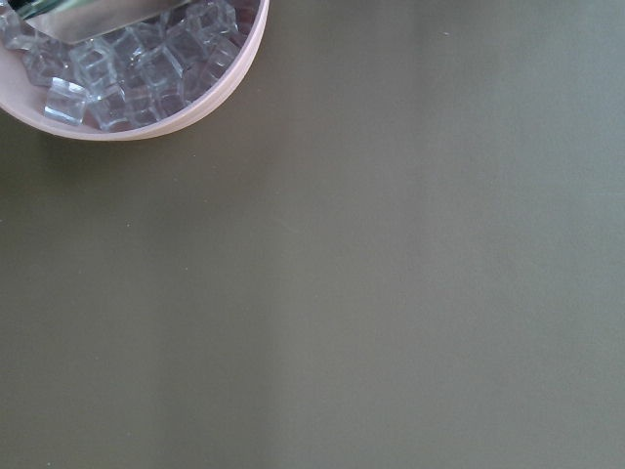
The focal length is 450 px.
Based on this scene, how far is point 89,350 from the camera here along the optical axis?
0.36 metres

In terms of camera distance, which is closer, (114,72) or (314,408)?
(114,72)

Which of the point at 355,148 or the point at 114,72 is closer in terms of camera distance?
the point at 114,72

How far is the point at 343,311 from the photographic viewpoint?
0.35 meters

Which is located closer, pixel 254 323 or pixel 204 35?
pixel 204 35

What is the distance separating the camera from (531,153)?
338mm

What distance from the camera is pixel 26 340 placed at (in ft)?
1.18

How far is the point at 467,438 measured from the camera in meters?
0.34

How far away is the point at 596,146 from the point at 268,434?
13.01 inches

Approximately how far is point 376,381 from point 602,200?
216 mm

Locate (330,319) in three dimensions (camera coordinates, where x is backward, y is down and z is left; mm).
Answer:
(-347, 67, -13)

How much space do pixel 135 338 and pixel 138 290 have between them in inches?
1.49

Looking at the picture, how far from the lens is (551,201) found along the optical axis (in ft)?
1.11

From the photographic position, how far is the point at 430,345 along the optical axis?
343 mm

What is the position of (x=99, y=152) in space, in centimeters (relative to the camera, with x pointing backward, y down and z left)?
(-35.6, -6.3, 16.9)

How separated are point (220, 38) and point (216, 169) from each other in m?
0.10

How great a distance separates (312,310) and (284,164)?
11.4 cm

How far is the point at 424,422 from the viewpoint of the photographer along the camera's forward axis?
34.3 cm

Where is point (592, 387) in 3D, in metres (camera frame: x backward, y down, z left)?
(-0.336, 0.115, -0.208)

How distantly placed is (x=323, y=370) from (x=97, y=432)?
7.36 inches

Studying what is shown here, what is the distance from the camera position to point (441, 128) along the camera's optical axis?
0.34m
